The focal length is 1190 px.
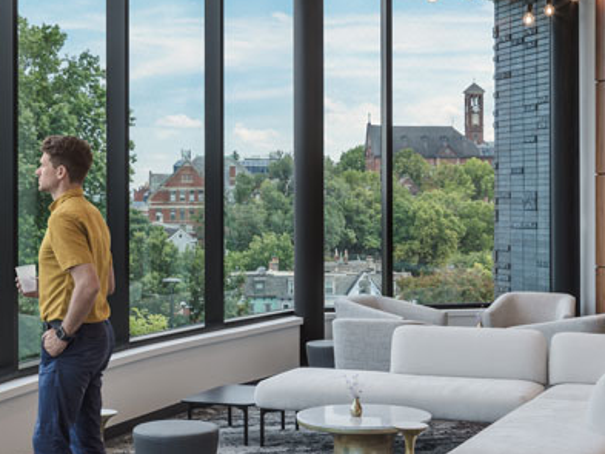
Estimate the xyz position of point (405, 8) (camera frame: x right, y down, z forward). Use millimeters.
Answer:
(935, -1955, 10852)

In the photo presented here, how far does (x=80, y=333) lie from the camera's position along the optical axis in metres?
5.01

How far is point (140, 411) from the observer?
26.7 feet

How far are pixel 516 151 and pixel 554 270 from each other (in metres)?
1.17

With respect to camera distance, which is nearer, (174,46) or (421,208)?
(174,46)

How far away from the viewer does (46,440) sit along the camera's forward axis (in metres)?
4.99

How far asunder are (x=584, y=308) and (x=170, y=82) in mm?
4551

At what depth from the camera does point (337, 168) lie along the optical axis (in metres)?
10.3

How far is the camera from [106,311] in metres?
5.15

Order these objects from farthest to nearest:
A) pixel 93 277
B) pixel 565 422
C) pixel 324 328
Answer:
1. pixel 324 328
2. pixel 565 422
3. pixel 93 277

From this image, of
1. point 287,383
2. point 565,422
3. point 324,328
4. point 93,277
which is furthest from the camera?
point 324,328

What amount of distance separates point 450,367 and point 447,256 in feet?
11.1

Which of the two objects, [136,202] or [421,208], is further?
[421,208]

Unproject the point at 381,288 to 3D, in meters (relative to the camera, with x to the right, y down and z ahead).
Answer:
(0.70, 0.55, 10.61)

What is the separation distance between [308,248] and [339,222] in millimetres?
474

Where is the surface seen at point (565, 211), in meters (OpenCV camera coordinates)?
(2.45, -0.14, 11.05)

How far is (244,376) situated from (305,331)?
89 centimetres

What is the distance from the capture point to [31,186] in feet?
23.1

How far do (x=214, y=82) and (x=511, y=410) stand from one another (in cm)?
365

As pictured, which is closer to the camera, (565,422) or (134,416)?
(565,422)

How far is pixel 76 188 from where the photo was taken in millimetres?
5028

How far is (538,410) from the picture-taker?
6338mm

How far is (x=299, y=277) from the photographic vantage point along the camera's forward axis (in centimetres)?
1013
